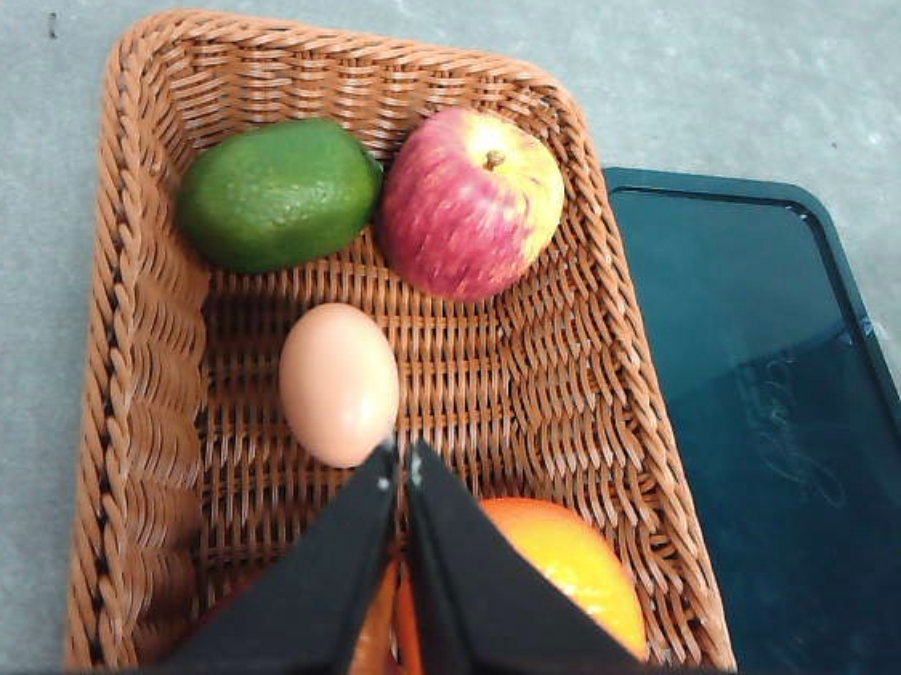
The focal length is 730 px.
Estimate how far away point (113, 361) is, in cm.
21.8
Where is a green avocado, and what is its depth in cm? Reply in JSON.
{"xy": [278, 194], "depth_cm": 26.1}
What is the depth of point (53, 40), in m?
0.34
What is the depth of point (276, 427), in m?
0.28
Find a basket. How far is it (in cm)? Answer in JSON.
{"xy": [148, 385], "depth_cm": 23.1}
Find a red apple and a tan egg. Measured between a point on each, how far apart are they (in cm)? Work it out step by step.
Red apple: pixel (472, 201), depth ≈ 26.6 cm
Tan egg: pixel (339, 382), depth ≈ 25.3 cm
Gap across the image ≈ 8.0 cm
Depth gap = 26.6 - 25.3 = 1.3 cm
Distance = sqrt(gap across the image^2 + depth gap^2) = sqrt(8.0^2 + 1.3^2) = 8.1 cm
